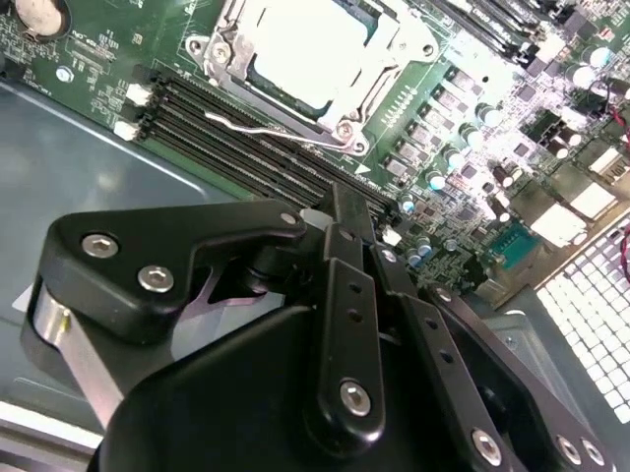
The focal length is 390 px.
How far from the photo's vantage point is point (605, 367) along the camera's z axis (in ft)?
0.522

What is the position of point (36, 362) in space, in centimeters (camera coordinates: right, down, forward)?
(-5.9, 2.8, 8.3)

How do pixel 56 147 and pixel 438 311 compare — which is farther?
pixel 56 147

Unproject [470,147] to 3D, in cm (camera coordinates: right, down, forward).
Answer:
(8.3, -4.5, 20.6)

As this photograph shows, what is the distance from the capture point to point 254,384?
0.068 meters

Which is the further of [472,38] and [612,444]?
[472,38]

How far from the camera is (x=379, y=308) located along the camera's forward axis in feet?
0.356

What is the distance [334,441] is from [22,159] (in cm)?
17.7

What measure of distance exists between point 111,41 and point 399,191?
165mm

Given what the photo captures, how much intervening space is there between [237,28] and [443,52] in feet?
0.315

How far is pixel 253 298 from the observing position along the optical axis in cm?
11.2

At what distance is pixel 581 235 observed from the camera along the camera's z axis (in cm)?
19.6

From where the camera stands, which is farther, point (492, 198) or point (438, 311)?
point (492, 198)

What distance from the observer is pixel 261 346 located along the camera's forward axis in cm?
7.6

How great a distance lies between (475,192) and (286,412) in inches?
7.46

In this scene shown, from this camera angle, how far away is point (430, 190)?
0.723ft

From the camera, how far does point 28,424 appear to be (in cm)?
9.4

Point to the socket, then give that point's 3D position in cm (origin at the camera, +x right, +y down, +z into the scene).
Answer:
(315, 59), at (0.1, -8.0, 17.9)
